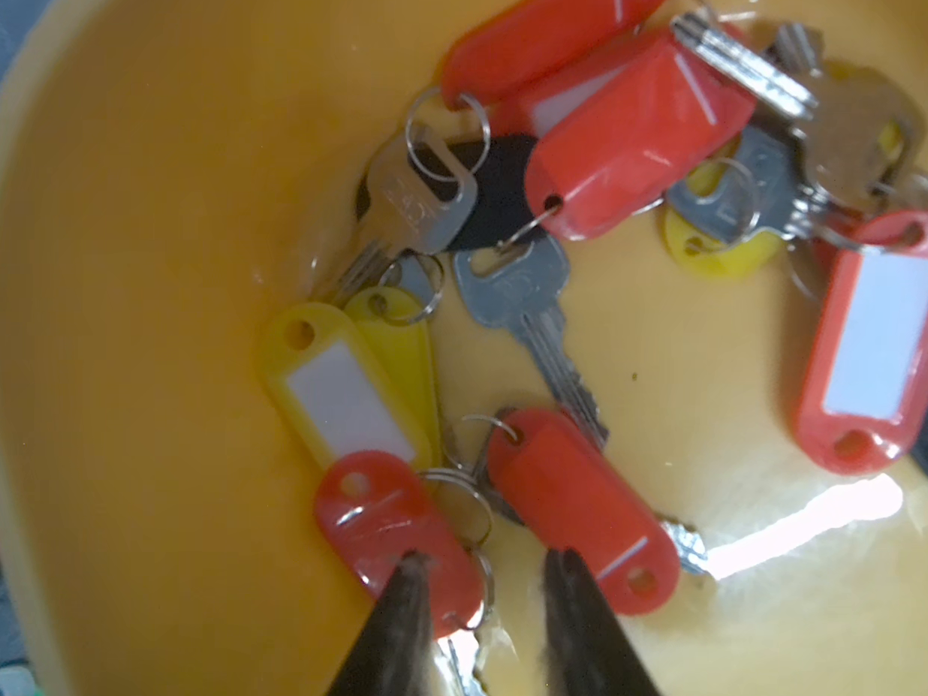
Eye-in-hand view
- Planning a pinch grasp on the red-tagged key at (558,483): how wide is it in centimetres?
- 2.1cm
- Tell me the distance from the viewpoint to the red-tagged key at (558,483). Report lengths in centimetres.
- 10.8cm
